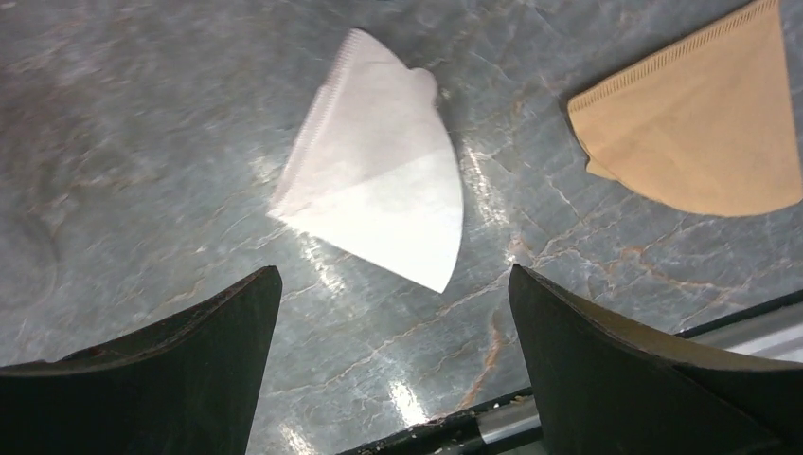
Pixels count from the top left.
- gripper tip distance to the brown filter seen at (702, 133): 19.6 cm.
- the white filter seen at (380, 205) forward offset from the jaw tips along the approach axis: 8.0 cm.
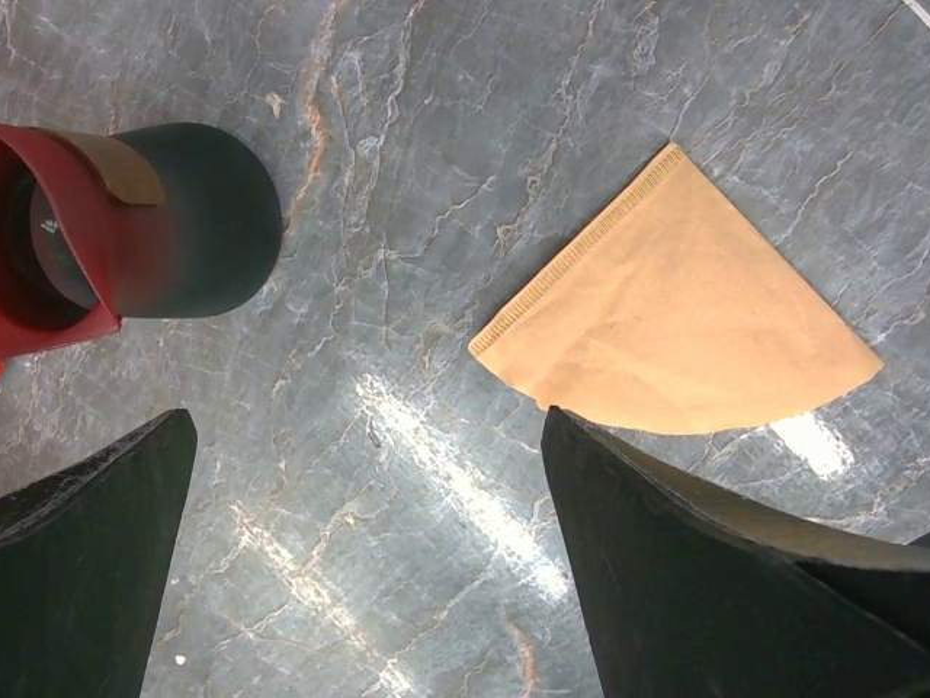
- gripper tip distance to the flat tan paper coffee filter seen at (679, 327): 16.5 cm.
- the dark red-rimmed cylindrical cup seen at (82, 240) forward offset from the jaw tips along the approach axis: 5.7 cm.
